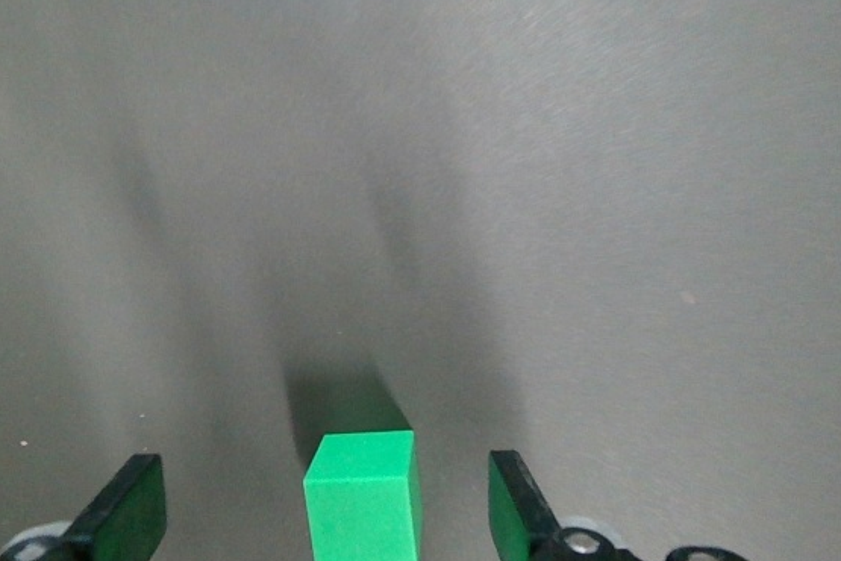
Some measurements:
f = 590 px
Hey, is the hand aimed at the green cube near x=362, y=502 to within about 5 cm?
yes
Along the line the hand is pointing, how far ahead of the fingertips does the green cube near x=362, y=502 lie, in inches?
1.2 in or so.
